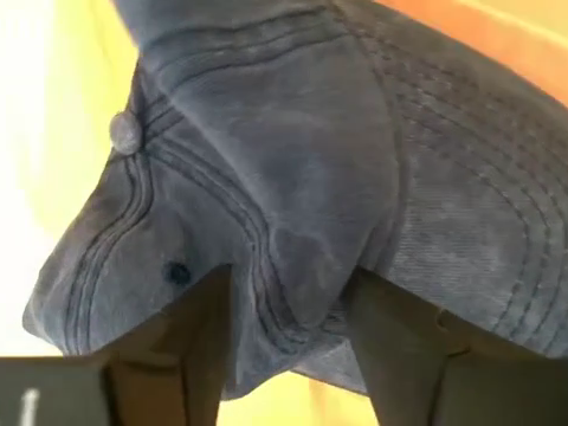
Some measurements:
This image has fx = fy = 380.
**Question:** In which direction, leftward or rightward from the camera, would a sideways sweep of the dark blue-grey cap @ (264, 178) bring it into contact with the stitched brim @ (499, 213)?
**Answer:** Rightward

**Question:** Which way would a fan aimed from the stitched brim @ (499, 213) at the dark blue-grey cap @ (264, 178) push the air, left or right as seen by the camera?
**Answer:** Left

